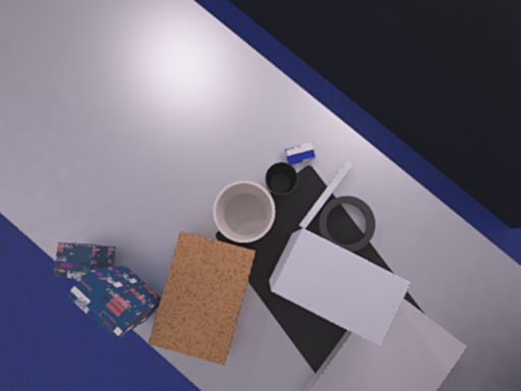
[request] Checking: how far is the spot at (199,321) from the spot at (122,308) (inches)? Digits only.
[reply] 6.1
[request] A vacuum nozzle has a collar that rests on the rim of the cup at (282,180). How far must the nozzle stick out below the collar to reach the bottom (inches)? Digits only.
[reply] 2.7
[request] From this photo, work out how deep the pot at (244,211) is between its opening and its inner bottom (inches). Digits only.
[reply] 2.7
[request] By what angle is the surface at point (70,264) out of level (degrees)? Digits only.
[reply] 0
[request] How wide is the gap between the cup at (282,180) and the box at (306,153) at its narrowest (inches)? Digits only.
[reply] 0.6
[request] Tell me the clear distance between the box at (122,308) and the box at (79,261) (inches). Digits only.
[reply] 0.2
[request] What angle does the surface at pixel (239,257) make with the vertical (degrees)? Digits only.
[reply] 90
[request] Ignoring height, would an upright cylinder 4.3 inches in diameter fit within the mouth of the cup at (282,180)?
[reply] No
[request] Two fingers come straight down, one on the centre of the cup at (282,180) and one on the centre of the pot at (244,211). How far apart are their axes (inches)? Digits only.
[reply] 3.3
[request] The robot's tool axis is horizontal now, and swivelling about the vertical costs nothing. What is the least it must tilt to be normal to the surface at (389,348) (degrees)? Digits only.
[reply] 90
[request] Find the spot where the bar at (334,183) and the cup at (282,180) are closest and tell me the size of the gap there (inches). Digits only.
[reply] 1.9
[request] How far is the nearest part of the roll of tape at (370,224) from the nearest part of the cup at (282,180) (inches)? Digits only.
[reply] 2.6
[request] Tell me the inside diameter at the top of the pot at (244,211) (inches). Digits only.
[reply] 3.8
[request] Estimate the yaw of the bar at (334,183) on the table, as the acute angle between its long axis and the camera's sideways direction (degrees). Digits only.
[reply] 53
